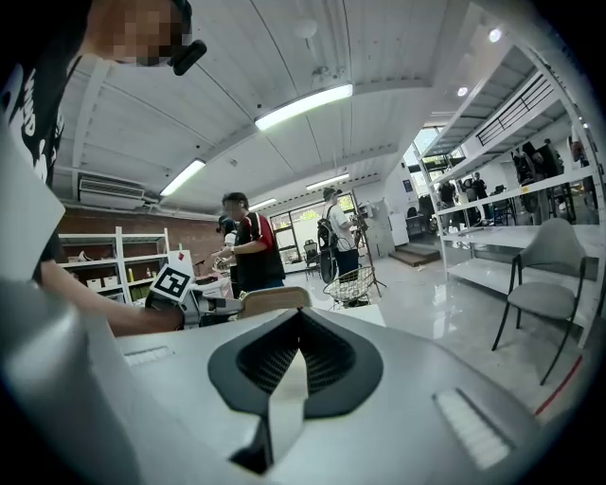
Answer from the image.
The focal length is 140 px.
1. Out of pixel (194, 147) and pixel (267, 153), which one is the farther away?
Pixel (267, 153).
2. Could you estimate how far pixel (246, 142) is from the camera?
About 1.98m.
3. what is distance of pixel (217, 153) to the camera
About 1.83m.
